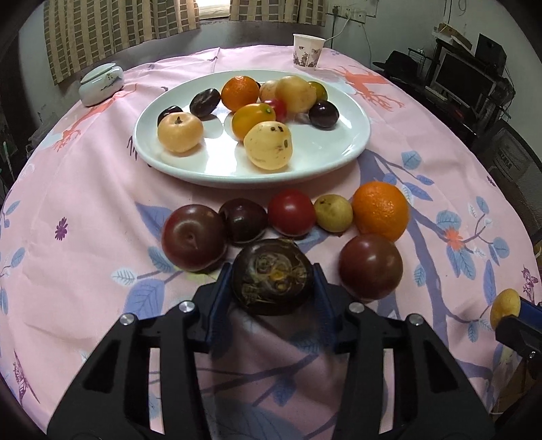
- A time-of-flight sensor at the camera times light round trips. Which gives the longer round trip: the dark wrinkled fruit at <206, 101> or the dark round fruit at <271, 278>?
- the dark wrinkled fruit
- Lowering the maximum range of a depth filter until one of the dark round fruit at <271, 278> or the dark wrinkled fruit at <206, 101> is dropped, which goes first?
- the dark wrinkled fruit
